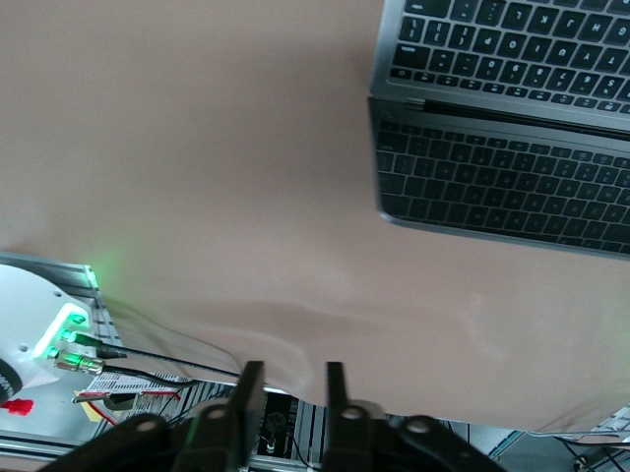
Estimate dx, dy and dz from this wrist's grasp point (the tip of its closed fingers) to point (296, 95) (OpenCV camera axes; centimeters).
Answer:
(-0.8, -18.6, 16.1)

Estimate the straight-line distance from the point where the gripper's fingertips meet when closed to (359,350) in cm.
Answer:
41.3

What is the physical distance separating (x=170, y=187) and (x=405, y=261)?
0.27m

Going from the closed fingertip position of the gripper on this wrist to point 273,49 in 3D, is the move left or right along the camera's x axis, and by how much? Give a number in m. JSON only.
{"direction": "left", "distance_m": 0.026}

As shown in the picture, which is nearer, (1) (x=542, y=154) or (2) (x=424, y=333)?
(1) (x=542, y=154)

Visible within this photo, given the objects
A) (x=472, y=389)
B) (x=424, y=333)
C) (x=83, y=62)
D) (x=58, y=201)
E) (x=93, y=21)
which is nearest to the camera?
(x=93, y=21)

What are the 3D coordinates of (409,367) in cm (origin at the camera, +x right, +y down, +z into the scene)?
(13.8, 19.3, 57.6)

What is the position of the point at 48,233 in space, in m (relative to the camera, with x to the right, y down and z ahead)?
(-0.329, -0.008, 0.462)

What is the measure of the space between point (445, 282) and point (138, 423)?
0.40 meters

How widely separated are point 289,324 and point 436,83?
0.36 metres

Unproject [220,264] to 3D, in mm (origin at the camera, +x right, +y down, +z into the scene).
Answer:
(-120, 29, 467)

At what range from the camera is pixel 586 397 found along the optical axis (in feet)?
1.94

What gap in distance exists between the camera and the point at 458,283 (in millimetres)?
453

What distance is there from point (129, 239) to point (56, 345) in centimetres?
21.9

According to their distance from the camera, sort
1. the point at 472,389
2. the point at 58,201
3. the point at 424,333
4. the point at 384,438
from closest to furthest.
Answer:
1. the point at 384,438
2. the point at 58,201
3. the point at 424,333
4. the point at 472,389

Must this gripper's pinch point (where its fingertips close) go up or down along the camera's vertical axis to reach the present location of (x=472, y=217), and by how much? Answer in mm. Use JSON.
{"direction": "up", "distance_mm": 73}

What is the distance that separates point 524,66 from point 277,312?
0.39m

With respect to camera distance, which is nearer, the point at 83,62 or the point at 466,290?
the point at 83,62

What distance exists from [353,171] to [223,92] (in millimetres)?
137

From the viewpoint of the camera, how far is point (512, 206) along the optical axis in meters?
0.20

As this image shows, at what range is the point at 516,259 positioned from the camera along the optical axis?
1.377 ft

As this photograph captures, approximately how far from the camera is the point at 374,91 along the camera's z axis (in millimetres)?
314

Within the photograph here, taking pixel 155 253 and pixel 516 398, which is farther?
pixel 516 398

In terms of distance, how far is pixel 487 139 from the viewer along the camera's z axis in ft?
1.07

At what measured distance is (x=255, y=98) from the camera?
0.33 meters

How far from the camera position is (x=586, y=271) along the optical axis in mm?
422

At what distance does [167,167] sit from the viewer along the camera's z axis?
38.5 centimetres
